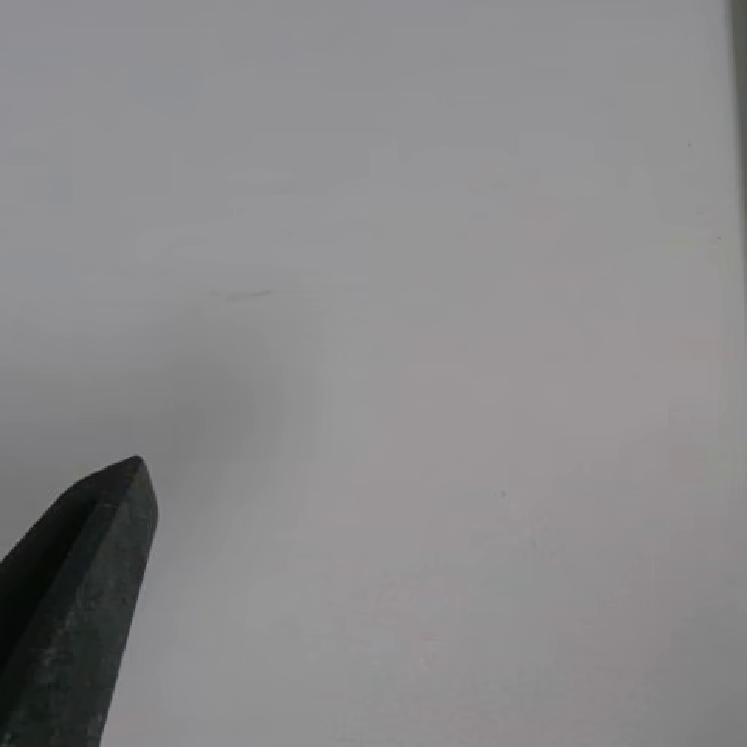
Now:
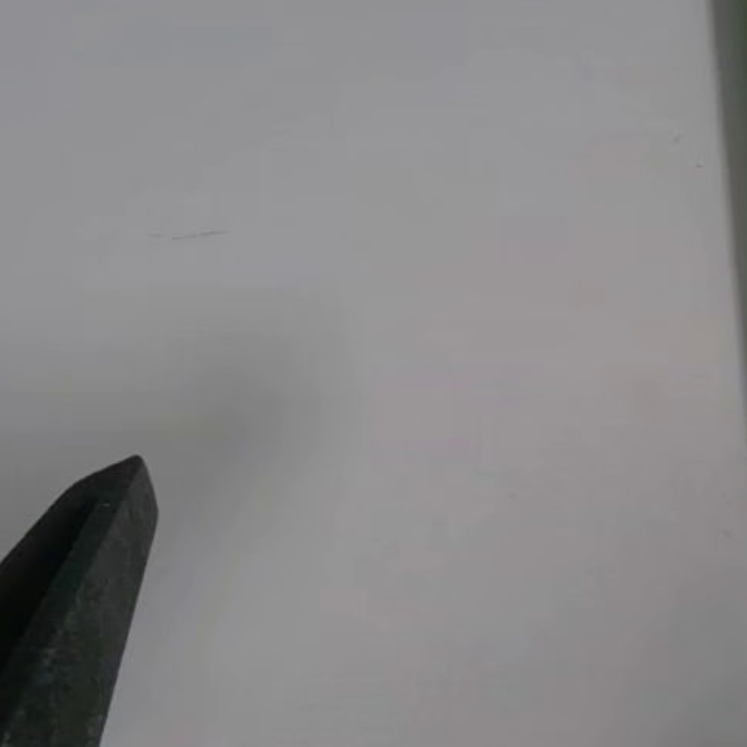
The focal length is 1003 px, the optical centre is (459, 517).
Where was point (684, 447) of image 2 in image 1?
[699, 500]
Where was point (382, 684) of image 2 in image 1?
[410, 713]
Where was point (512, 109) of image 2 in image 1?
[548, 183]
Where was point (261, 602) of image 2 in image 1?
[301, 632]
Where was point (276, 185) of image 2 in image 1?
[329, 247]
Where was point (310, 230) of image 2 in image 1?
[359, 289]
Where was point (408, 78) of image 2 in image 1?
[453, 152]
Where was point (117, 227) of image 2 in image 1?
[183, 282]
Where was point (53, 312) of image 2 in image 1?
[122, 359]
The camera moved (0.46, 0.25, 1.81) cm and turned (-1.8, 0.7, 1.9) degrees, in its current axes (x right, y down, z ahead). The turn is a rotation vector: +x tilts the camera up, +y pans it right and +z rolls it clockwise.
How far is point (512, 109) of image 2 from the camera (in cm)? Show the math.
Same point in image 1: (548, 183)
Lens distortion: small
Without the rotation = (548, 183) rotated by (1.8, -0.7, -1.9) degrees = (525, 145)
Parallax in y = 145 - 109 = 36 px
Pixels from centre = 145 - 517 = -372 px
Depth = (focal length × move down - pixels from centre × move ahead) / parallax = (1003 × 0.25 - (-372) × 1.81) / 36 = (250.75 - (-673.32)) / 36 = 924.07 / 36 = 25.7 cm
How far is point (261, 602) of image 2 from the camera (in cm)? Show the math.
Same point in image 1: (301, 632)
Lens distortion: small
Without the rotation = (301, 632) rotated by (1.8, -0.7, -1.9) degrees = (292, 606)
Parallax in x = 292 - 261 = 31 px
Pixels from centre = 292 - 459 = -167 px
Depth = (focal length × move right - pixels from centre × move ahead) / parallax = (1003 × 0.46 - (-167) × 1.81) / 31 = (461.38 - (-302.27)) / 31 = 763.65 / 31 = 24.6 cm
